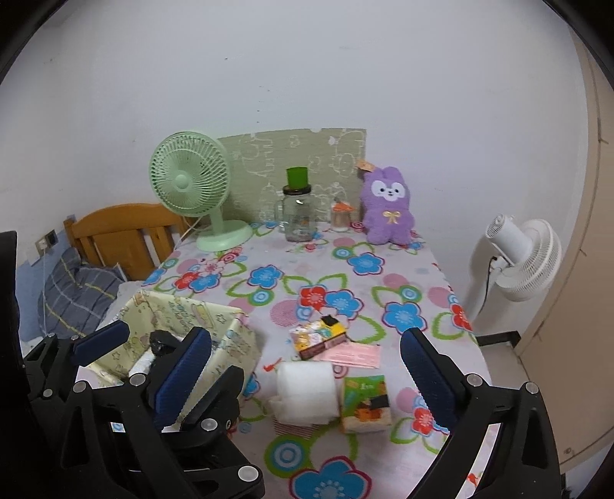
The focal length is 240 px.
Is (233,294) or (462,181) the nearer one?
(233,294)

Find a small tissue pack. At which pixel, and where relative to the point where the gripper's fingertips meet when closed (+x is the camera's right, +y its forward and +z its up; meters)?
(367, 403), offset (0.070, 0.102, -0.125)

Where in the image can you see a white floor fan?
[526,257]

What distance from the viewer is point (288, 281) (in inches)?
18.57

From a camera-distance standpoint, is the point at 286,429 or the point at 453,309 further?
the point at 453,309

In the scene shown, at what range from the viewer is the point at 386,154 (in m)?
0.59

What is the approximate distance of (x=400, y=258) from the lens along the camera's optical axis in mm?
521

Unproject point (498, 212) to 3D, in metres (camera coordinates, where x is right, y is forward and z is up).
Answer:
(0.683, 0.614, 0.179)

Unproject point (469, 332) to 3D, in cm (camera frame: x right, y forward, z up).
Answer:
(27.8, 31.7, -11.7)

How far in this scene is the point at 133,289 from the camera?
0.60 m

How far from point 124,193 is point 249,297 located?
0.76m

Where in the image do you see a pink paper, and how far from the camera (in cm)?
[353, 355], 30.4 cm

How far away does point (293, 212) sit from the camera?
1.843ft

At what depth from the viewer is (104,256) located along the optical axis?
0.87 meters

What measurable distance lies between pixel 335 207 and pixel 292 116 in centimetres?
28.6

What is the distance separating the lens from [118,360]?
241mm

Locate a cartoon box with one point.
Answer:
(319, 336)

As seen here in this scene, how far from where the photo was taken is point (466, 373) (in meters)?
0.26

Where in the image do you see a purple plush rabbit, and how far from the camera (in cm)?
(388, 207), 55.0 cm

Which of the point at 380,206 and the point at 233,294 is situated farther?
the point at 380,206

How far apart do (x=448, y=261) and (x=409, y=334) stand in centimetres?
79.6

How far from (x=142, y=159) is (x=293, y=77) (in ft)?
1.94

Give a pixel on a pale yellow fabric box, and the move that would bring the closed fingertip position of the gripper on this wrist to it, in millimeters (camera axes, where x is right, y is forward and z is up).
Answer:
(184, 319), offset (-174, 173, -44)
